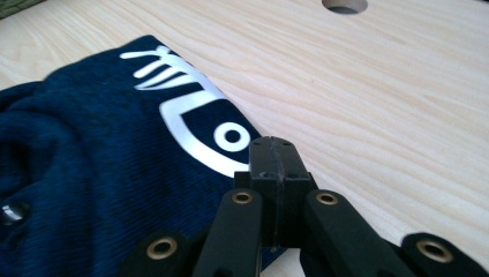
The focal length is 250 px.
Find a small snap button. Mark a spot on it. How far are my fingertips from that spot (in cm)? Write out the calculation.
Where the fingertips would meet: pixel (263, 152), depth ≈ 11.2 cm
Small snap button: pixel (14, 210), depth ≈ 13.2 cm
Forward = object depth - fingertip depth = 13.2 - 11.2 = 2.0 cm
Right of the fingertips ≈ -13.1 cm
Down from the fingertips ≈ 3.2 cm
Distance = √(forward² + right² + down²) = √(2.0² + (-13.1)² + 3.2²) = 13.6 cm
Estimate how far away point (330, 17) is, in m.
0.269
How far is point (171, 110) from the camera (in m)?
0.181
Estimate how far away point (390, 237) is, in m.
0.150
